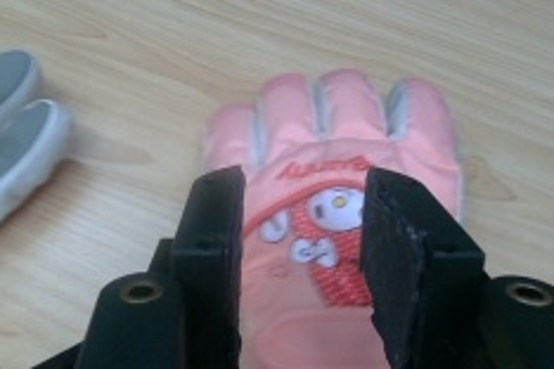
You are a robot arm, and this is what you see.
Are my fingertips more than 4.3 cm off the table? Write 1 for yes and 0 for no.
1
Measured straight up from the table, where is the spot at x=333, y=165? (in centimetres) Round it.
Approx. 5 cm
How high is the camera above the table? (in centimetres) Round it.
Approx. 19 cm
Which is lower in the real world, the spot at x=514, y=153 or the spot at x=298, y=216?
The spot at x=514, y=153
